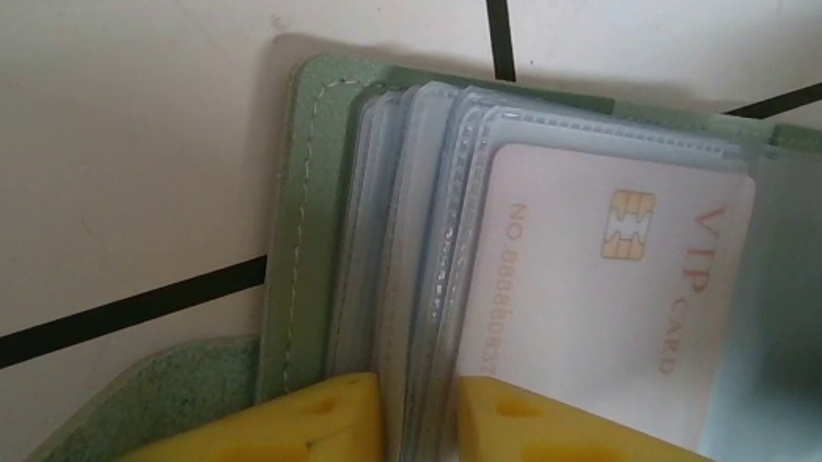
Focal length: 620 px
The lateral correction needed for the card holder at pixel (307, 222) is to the left.
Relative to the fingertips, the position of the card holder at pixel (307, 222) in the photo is higher.
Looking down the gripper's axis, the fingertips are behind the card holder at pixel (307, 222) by 5 mm.
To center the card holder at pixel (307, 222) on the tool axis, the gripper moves 15 mm left and 29 mm up.
